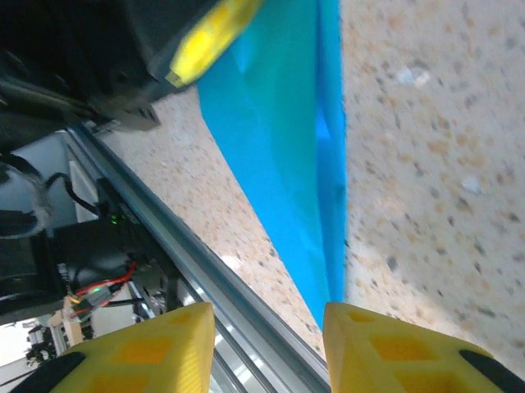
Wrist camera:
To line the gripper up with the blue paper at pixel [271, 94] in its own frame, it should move 1 millimetre to the right and 52 millimetres up.
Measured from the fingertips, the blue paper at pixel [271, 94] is 91 millimetres away.
